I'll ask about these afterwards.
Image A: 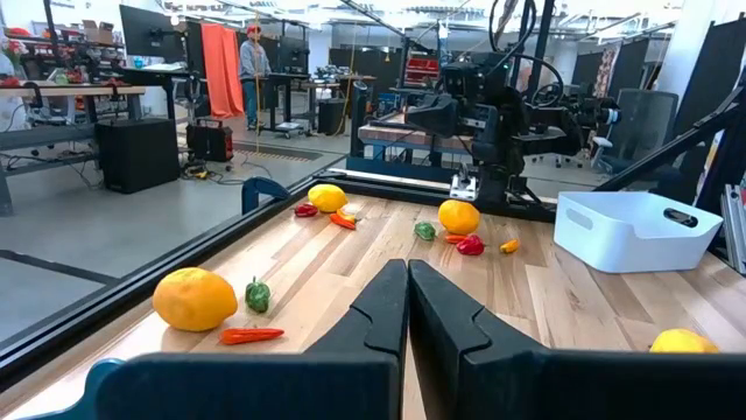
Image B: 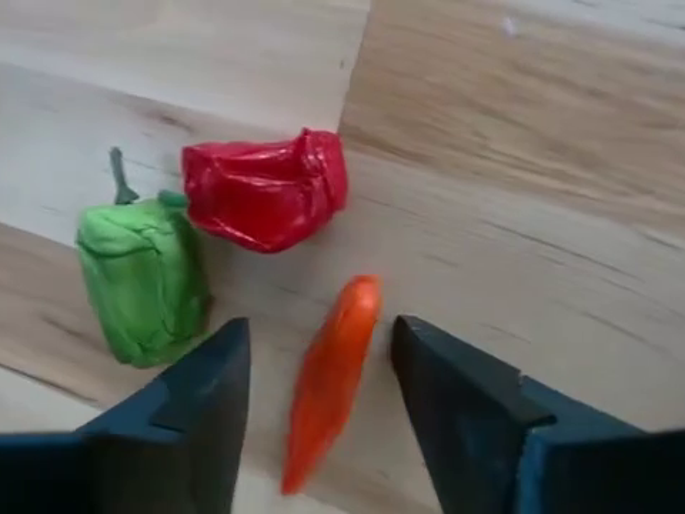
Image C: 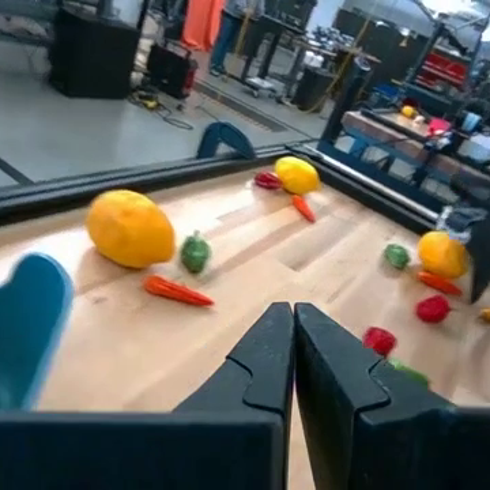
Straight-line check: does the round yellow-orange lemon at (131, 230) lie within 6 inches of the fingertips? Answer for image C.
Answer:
no
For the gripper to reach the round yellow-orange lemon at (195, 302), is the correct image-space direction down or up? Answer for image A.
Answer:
down
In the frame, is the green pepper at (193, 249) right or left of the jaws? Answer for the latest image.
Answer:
left
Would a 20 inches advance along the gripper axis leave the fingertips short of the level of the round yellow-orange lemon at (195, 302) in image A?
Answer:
no
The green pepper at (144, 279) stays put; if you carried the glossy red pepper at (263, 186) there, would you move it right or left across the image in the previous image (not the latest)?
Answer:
left
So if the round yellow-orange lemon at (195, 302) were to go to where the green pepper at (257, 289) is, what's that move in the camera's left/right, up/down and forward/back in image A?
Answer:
right by 1.5 inches, up by 0.0 inches, forward by 2.3 inches
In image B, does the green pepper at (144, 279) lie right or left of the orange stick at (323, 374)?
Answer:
left
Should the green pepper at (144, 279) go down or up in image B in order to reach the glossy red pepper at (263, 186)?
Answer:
up
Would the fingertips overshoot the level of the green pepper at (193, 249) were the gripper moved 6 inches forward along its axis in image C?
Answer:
no
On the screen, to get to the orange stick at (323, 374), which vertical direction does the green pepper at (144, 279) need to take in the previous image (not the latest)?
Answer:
down
